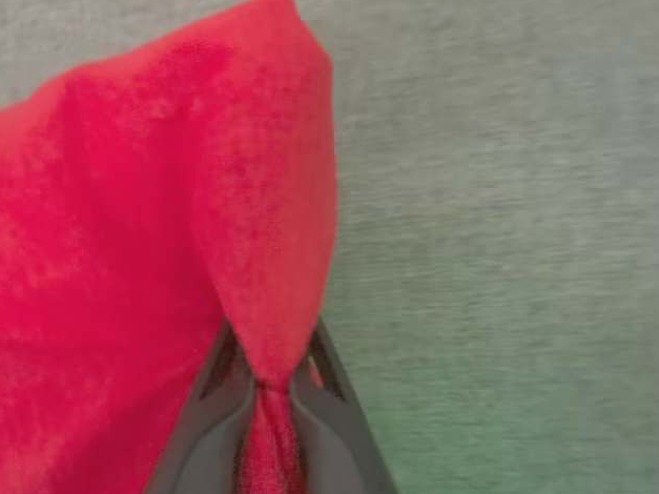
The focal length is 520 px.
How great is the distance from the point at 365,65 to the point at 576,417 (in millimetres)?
95

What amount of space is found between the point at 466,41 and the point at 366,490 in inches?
4.28

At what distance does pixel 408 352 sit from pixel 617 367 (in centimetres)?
4.4

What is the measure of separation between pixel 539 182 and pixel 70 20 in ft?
0.44

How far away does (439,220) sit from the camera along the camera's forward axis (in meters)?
0.12

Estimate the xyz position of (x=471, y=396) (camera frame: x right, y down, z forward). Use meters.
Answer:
(0.032, 0.034, 0.121)

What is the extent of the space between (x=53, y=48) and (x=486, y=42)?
0.12 metres

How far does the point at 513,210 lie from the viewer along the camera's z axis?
12.4cm

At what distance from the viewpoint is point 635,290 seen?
121mm

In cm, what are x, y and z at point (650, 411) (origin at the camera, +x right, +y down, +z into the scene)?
(6.8, 3.5, 11.8)

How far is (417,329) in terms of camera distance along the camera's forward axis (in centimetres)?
12.3

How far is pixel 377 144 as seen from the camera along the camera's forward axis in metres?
0.13

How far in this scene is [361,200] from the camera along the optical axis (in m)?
0.13

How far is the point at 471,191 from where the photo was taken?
125mm

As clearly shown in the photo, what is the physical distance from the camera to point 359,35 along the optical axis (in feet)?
0.43

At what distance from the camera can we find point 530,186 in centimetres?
12.5

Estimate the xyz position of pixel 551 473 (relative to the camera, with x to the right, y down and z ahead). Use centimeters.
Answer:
(4.8, 4.9, 11.9)

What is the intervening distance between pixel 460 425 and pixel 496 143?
66 millimetres
